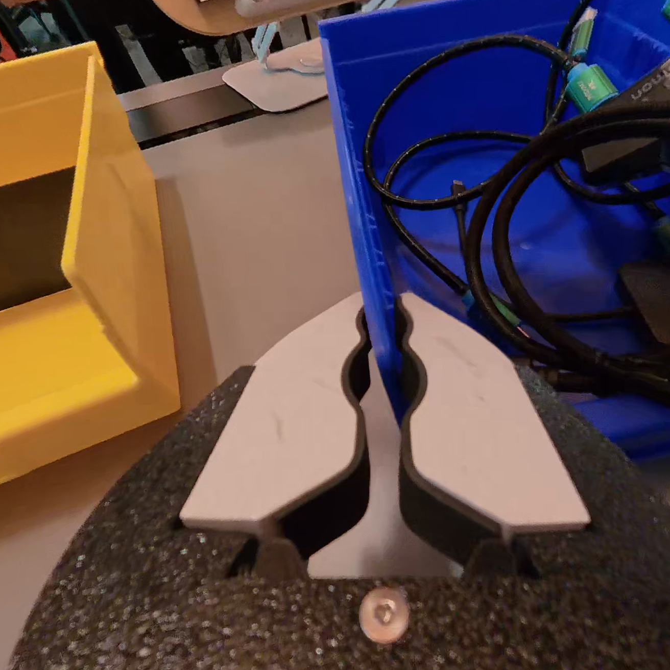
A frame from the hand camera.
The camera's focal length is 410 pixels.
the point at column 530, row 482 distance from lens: 0.07 meters
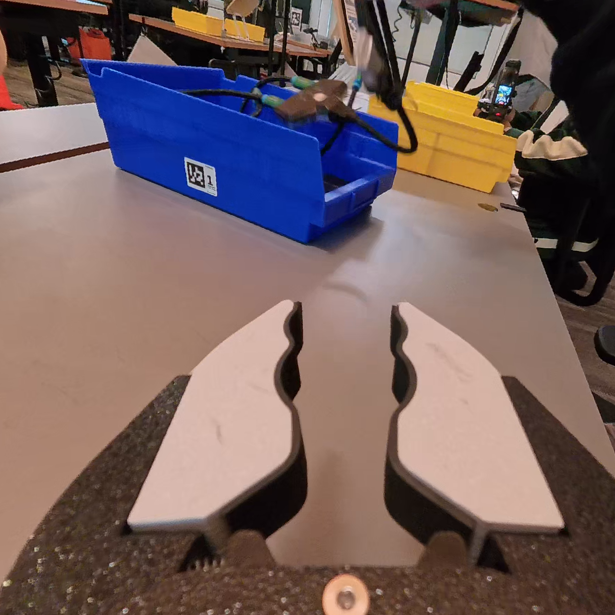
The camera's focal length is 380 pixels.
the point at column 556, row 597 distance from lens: 0.05 meters
